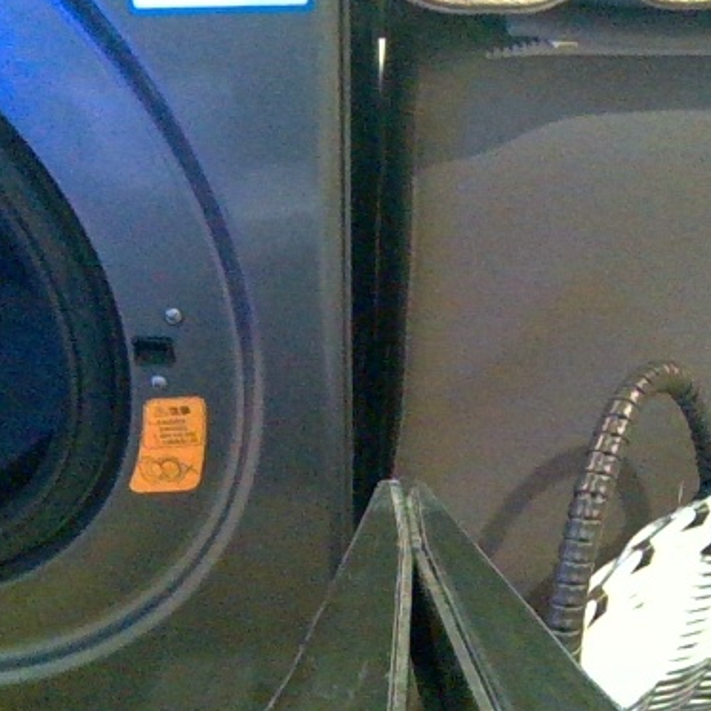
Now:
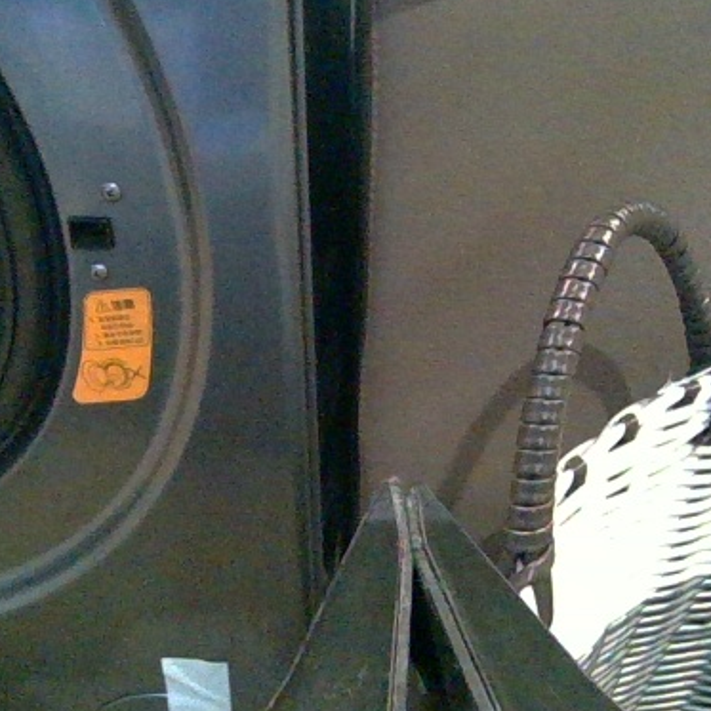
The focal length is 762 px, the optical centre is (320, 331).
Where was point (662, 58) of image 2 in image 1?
[676, 207]
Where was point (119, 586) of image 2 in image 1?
[167, 649]
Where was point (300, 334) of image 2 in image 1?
[341, 438]
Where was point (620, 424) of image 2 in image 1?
[638, 549]
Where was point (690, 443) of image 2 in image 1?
[700, 553]
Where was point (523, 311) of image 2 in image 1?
[546, 414]
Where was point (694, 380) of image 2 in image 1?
[704, 503]
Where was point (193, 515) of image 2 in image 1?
[238, 590]
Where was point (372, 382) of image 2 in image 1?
[405, 473]
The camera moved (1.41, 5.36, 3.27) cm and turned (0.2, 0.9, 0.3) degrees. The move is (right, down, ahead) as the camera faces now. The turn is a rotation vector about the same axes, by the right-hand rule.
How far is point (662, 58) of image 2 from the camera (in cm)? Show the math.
In image 1: (676, 207)
Lens distortion: small
Corrected for the turn = (676, 207) rotated by (-0.2, -0.9, -0.3) degrees = (661, 209)
Shift in y = 209 − 58 = 151 px
Pixels from centre = 209 − 331 = -122 px
Depth = (focal length × move down − pixels from centre × move ahead) ÷ shift = (762 × 5.36 − (-122) × 3.27) ÷ 151 = (4084.32 − (-398.94)) ÷ 151 = 4483.26 ÷ 151 = 29.7 cm
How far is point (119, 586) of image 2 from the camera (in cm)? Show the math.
In image 1: (167, 649)
Lens distortion: small
Corrected for the turn = (167, 649) rotated by (-0.2, -0.9, -0.3) degrees = (156, 654)
Shift in y = 654 − 586 = 68 px
Pixels from centre = 654 − 331 = 323 px
Depth = (focal length × move down − pixels from centre × move ahead) ÷ shift = (762 × 5.36 − 323 × 3.27) ÷ 68 = (4084.32 − 1056.21) ÷ 68 = 3028.11 ÷ 68 = 44.5 cm
